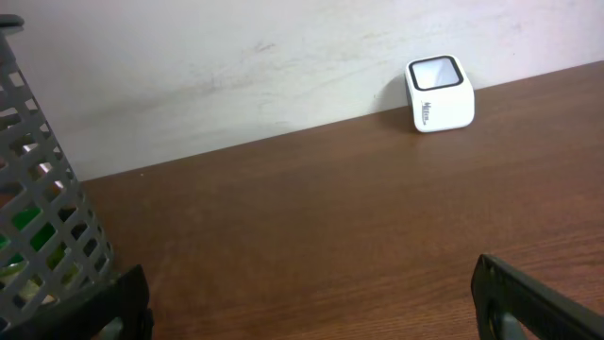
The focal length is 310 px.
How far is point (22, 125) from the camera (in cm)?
25.7
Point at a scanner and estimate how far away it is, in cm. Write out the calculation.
Location: (441, 94)
Endpoints: (409, 98), (472, 88)
Size in the image = sqrt((472 - 409)^2 + (98 - 88)^2) = 64 px
Physical size: about 9.2 cm
Distance = focal length * physical size / size in the image = 310 * 9.2 / 64 = 44.6 cm
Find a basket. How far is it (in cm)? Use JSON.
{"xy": [42, 217], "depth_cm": 25.2}
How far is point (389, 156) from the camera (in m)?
0.466
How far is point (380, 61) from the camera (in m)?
0.564
